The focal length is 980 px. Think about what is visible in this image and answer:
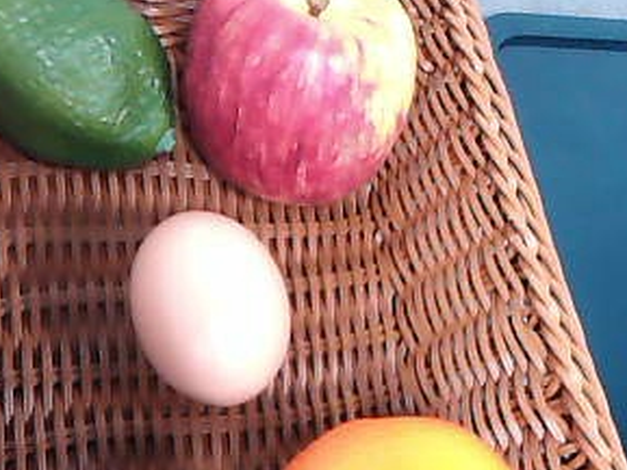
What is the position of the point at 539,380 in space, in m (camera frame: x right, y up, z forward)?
(0.065, -0.042, 0.280)

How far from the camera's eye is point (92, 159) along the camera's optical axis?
30.9 cm

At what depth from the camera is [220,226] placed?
0.953 ft

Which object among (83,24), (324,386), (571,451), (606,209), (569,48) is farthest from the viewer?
(569,48)

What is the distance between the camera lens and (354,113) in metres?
0.294

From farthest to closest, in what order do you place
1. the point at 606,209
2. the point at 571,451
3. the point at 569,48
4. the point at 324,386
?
the point at 569,48 → the point at 606,209 → the point at 324,386 → the point at 571,451

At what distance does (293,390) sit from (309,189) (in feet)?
0.207

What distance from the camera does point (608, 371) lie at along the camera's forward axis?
13.67 inches

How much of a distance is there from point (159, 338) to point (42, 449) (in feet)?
0.150

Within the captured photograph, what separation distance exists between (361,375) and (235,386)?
5.9 cm

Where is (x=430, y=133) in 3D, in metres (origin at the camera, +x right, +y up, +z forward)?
(0.039, 0.035, 0.333)

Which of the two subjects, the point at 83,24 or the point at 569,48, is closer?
the point at 83,24

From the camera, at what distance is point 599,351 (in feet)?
1.149

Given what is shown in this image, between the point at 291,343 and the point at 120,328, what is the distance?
0.052 meters

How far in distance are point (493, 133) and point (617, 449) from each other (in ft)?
0.352

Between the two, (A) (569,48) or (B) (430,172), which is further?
(A) (569,48)

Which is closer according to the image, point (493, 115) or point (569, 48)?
point (493, 115)

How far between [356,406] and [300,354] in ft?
0.081

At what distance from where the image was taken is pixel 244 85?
290mm

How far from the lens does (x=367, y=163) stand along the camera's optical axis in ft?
1.018

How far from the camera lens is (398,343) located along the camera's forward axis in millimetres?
329

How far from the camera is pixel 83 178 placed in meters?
0.330

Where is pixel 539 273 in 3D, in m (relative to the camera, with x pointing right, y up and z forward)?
(0.067, -0.011, 0.288)
